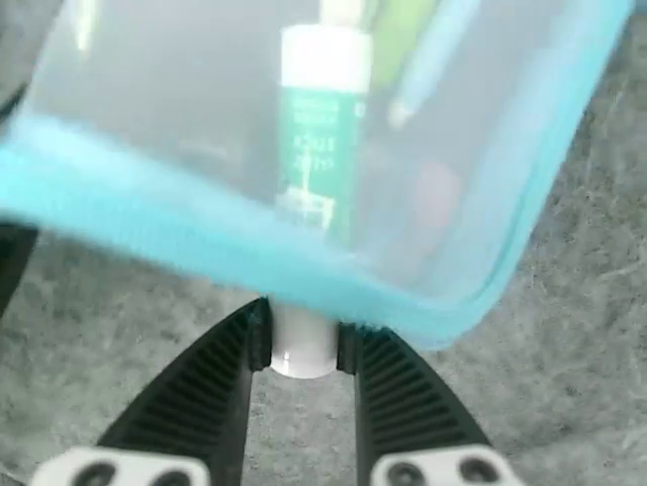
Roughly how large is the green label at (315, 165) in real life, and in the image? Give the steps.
Physical size ≈ 3.1 cm
Edge pixels: (310, 224), (323, 91)
Size in the image = √((323 − 310)² + (224 − 91)²) = 134 px
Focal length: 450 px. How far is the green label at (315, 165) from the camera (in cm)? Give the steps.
Depth = focal length × physical size ÷ size in the image = 450 × 3.1 ÷ 134 = 10.4 cm
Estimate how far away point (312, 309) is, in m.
0.121
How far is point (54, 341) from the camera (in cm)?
21.1
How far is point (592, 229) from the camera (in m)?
0.195
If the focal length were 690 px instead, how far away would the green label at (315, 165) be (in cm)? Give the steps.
Depth = focal length × physical size ÷ size in the image = 690 × 3.1 ÷ 134 = 16.0 cm
